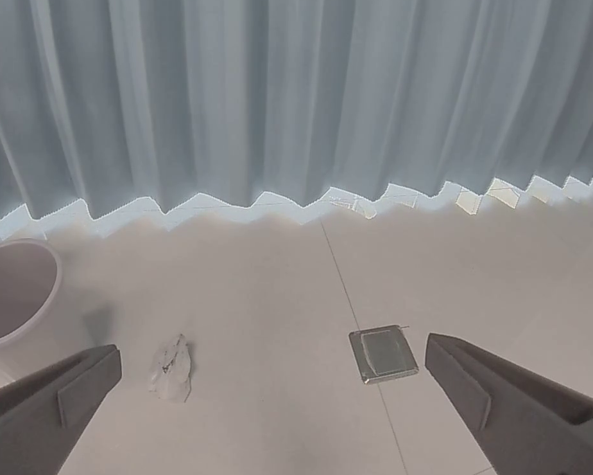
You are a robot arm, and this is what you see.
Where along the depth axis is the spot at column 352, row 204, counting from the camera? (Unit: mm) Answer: 1025
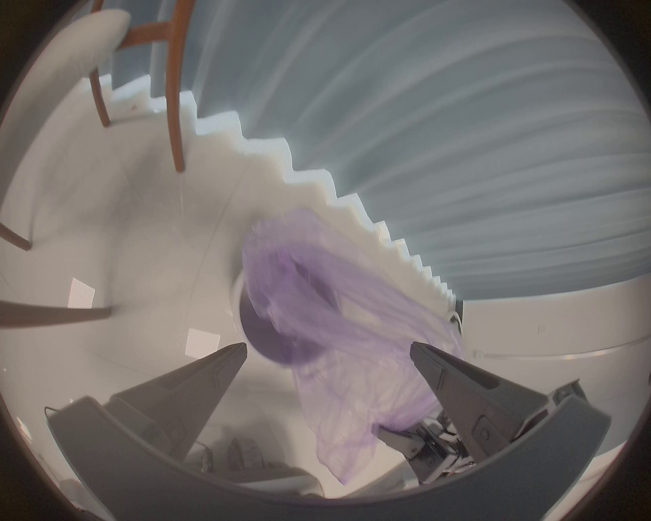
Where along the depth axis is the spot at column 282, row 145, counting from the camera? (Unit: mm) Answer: 528
